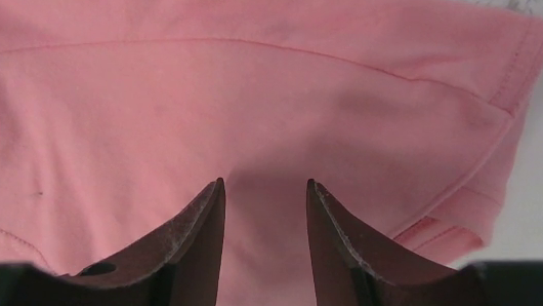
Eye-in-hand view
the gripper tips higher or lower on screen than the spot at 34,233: Higher.
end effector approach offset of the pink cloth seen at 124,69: 4.5 cm.
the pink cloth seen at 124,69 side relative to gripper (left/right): Left.
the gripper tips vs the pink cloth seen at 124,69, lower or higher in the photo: Lower.
